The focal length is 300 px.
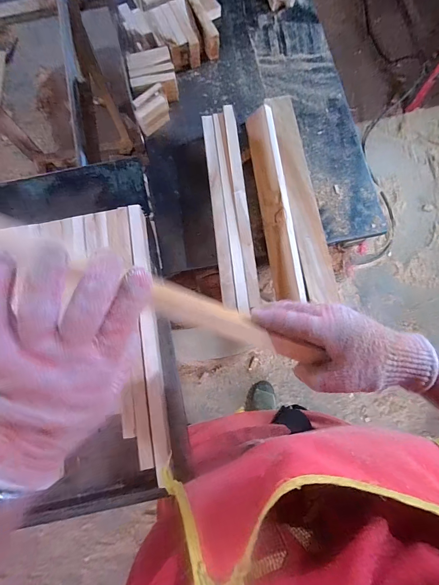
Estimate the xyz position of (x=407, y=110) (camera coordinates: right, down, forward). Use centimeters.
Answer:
(104.5, -101.1, 166.5)

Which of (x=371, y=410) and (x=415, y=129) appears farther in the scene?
(x=415, y=129)

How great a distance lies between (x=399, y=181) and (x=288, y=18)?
1298mm

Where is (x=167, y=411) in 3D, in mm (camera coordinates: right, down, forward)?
(-86, 195, 491)

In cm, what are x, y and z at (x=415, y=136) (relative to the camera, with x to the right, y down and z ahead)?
(105.6, -84.3, 161.7)

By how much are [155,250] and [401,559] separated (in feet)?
1.62

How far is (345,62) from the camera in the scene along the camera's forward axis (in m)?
1.70

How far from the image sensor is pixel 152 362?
0.46 meters

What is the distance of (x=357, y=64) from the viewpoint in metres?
1.65

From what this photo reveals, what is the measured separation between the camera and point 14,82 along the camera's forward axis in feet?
5.64

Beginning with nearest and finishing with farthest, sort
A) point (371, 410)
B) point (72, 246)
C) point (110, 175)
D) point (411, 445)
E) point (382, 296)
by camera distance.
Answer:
point (411, 445) → point (72, 246) → point (110, 175) → point (371, 410) → point (382, 296)

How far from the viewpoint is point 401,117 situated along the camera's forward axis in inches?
65.36

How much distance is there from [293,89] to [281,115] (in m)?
0.12

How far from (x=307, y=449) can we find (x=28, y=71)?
236.4 cm

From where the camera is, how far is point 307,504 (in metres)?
0.22

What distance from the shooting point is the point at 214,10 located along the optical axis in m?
0.65

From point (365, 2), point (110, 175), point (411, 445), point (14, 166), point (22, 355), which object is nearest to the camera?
point (22, 355)

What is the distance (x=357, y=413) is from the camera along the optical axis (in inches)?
50.89

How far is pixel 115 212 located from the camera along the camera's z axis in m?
0.51

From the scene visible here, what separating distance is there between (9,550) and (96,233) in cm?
148.4

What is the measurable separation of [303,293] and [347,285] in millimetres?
1020

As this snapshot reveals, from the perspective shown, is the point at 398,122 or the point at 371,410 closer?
the point at 371,410

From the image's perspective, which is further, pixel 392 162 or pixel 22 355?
pixel 392 162
